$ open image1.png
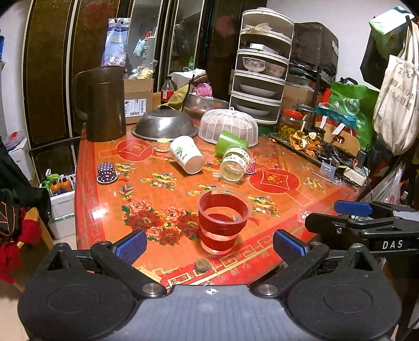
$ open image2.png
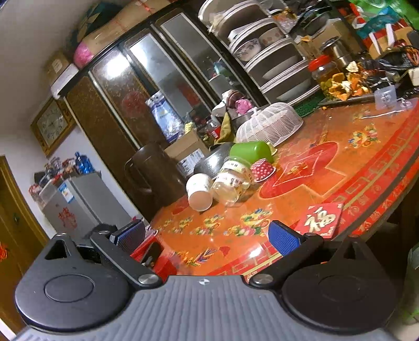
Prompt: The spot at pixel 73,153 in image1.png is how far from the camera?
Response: approx. 107.5 centimetres

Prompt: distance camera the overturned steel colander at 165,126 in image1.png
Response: approx. 65.1 centimetres

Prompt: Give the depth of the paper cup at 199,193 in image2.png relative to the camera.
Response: approx. 43.2 centimetres

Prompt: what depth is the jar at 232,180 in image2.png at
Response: approx. 35.0 centimetres

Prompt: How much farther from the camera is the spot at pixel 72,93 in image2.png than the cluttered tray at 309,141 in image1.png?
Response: 57.6 centimetres

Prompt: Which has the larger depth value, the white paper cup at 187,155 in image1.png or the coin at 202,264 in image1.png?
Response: the white paper cup

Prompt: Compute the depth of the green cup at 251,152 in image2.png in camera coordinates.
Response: approx. 43.1 centimetres

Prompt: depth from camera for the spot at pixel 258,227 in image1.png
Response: approx. 34.8 centimetres

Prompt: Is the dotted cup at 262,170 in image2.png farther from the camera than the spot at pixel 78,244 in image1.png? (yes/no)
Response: yes

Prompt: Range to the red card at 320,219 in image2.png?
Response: approx. 18.3 centimetres

